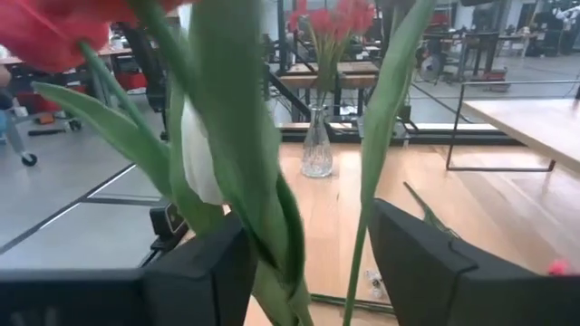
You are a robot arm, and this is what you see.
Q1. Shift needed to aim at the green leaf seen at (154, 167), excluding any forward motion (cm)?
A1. 6.4 centimetres left and 1.2 centimetres up

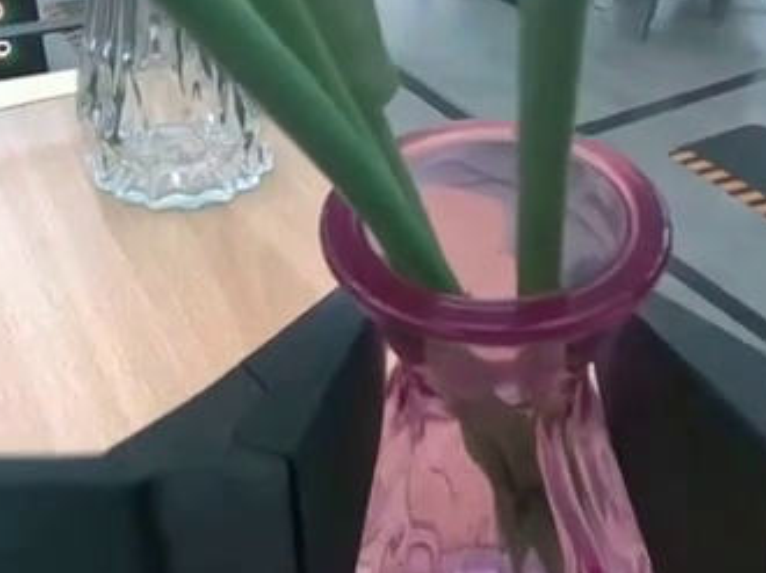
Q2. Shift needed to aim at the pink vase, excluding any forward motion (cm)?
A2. 0.0 centimetres right and 2.4 centimetres down

